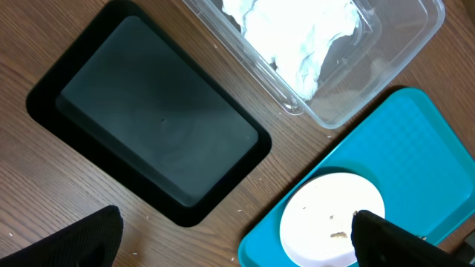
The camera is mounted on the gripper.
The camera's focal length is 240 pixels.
<question>Report fingertip-to-teal tray near (403, 150) range. In millimeters, please. Digits only.</question>
<answer>429</answer>
